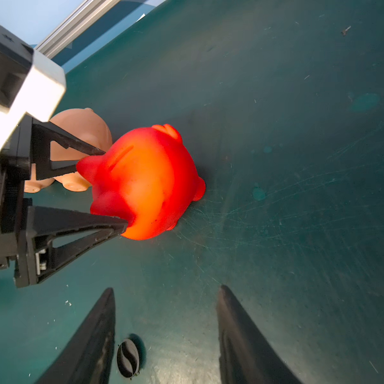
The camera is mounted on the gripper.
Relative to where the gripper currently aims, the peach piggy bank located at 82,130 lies 5 in to the left and 0 in up.
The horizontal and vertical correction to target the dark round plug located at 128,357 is 1 in to the left and 8 in down.
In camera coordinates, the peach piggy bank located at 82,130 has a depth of 12 in.
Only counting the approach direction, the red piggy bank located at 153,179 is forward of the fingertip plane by 5 in.
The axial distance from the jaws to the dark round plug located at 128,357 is 3 in.
